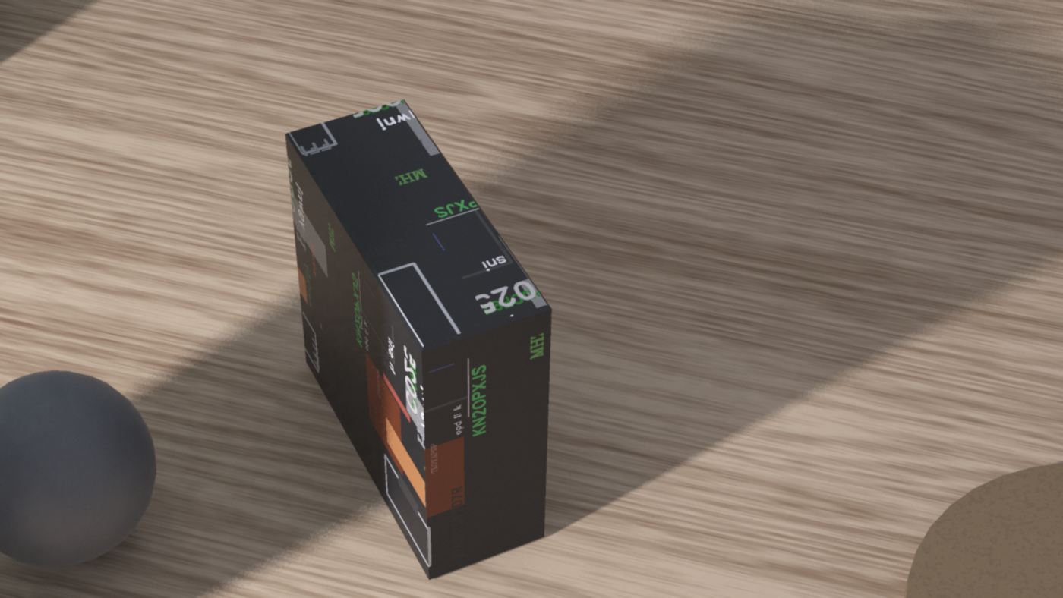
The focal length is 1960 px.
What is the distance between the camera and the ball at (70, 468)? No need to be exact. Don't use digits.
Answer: sixteen inches
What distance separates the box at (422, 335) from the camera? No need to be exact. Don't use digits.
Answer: fifteen inches
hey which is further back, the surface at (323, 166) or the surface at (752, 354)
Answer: the surface at (752, 354)
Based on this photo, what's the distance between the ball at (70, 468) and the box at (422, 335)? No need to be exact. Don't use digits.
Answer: three inches
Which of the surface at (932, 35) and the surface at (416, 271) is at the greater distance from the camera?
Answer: the surface at (932, 35)
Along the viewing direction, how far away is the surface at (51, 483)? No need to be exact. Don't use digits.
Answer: sixteen inches
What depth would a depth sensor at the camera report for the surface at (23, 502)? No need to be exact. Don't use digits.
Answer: sixteen inches
